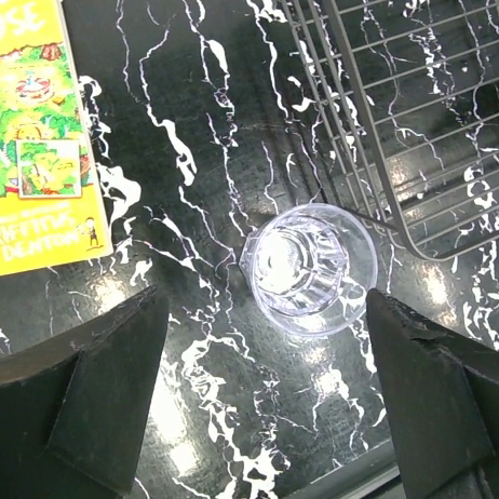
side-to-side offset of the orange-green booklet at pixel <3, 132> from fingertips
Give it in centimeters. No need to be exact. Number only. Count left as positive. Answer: 18
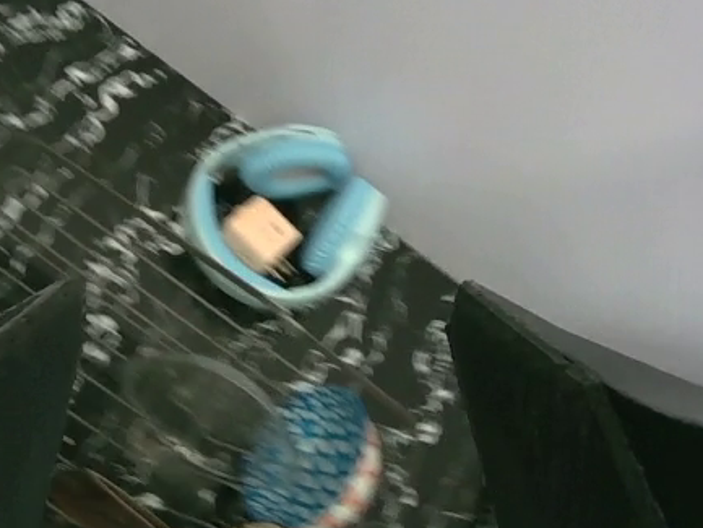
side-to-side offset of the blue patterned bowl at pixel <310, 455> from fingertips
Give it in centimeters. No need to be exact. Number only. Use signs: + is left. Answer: -3
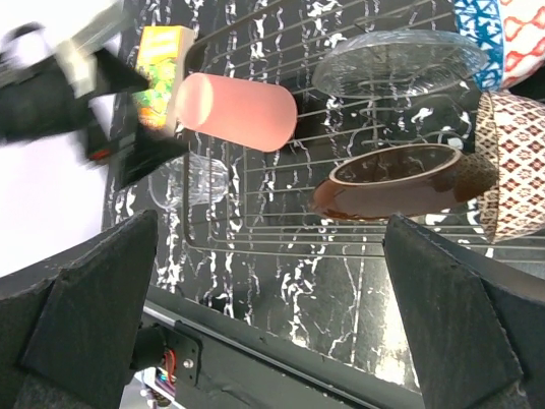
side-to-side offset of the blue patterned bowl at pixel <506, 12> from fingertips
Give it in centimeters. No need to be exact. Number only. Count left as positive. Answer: -16
